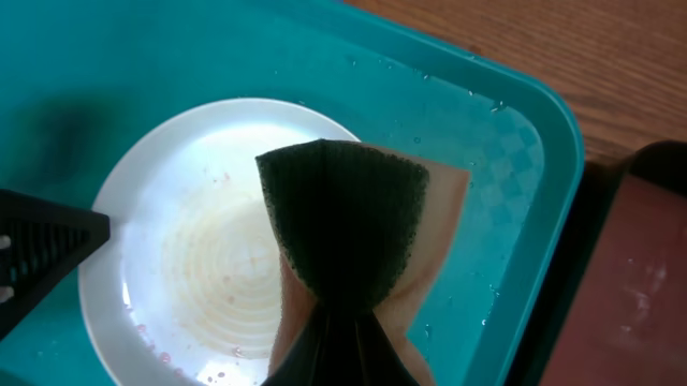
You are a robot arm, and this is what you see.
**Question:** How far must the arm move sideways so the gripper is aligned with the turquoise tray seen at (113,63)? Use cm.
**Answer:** 15.1 cm to the left to line up with the turquoise tray seen at (113,63).

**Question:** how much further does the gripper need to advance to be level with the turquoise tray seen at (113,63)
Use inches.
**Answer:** About 6.6 in, forward only.

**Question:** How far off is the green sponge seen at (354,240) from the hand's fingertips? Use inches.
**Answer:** 1.0 in, roughly.

